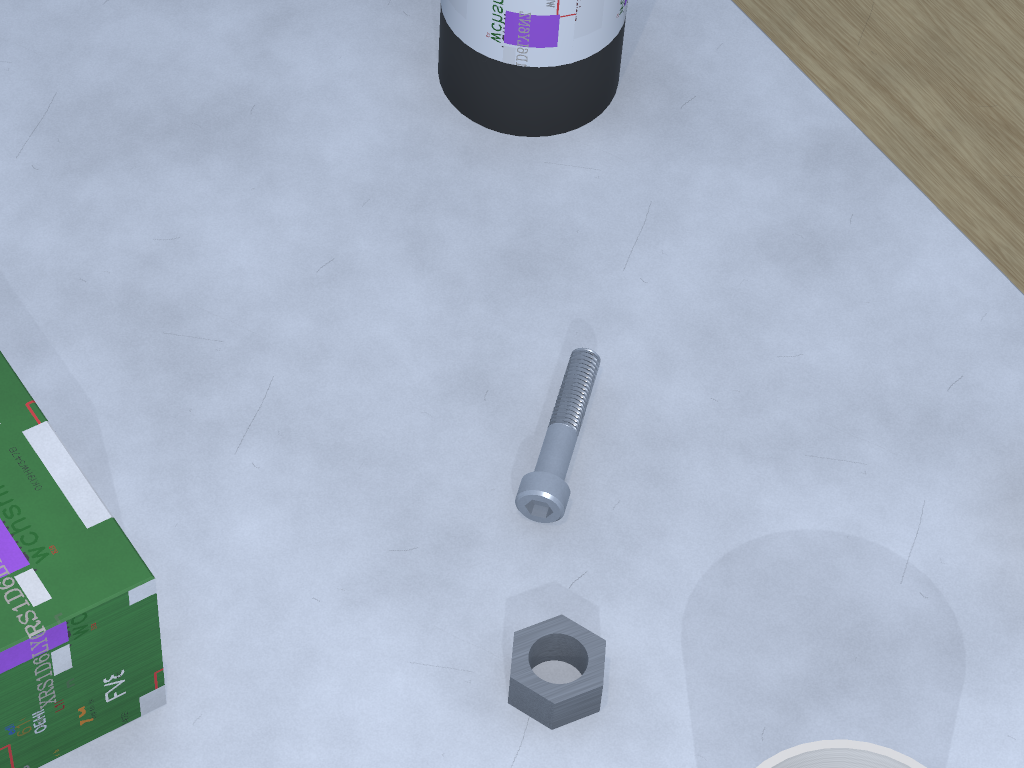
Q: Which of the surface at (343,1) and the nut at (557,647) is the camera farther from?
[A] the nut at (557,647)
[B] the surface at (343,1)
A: B
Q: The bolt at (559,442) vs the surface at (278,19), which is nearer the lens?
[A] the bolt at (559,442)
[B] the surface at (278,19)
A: A
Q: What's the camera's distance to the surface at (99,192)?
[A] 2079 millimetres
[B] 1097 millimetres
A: B
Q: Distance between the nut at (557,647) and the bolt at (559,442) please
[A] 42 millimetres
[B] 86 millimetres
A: B
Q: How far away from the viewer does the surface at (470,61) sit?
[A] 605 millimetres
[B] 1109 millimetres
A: B
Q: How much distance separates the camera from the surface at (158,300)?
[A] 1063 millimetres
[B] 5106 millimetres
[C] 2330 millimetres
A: A
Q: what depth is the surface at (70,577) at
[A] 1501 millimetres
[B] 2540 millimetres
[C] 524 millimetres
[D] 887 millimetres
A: D
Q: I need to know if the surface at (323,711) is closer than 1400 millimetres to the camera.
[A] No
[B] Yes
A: B
